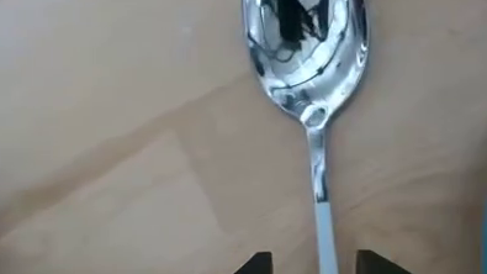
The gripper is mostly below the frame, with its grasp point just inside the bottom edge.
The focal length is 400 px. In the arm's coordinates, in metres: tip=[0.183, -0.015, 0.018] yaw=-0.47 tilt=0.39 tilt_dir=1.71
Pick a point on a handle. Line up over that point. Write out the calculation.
Handle: at (324, 246)
Where the gripper would land: (323, 247)
Error right in the image ≈ 0.001 m
Error up in the image ≈ 0.000 m
Image right, in the arm's axes = (cos(yaw), sin(yaw)) = (cos(-0.47), sin(-0.47)) = (0.892, -0.453)
Image up, in the arm's axes = (-sin(yaw), cos(yaw)) = (0.453, 0.892)
Move = error right · image right + error up · image up = 0.001 · (0.892, -0.453) + 0.000 · (0.453, 0.892) = (0.001, 0.000) m
New position = tip + move = (0.183, -0.015) + (0.001, 0.000) = (0.184, -0.015) m
Length of the move = √(0.001² + 0.000²) = 0.001 m
Lined up before the move (within 0.02 m)? 0.001 < 0.02, so yes
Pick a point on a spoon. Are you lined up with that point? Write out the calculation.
Spoon: at (305, 36)
Where the gripper would land: (323, 247)
Error right in the image ≈ -0.005 m
Error up in the image ≈ 0.072 m
Image right, in the arm's axes = (cos(yaw), sin(yaw)) = (cos(-0.47), sin(-0.47)) = (0.892, -0.453)
Image up, in the arm's axes = (-sin(yaw), cos(yaw)) = (0.453, 0.892)
Move = error right · image right + error up · image up = -0.005 · (0.892, -0.453) + 0.072 · (0.453, 0.892) = (0.028, 0.066) m
New position = tip + move = (0.183, -0.015) + (0.028, 0.066) = (0.211, 0.051) m
Length of the move = √(0.028² + 0.066²) = 0.072 m
Lined up (within 0.02 m)? 0.072 ≥ 0.02, so no
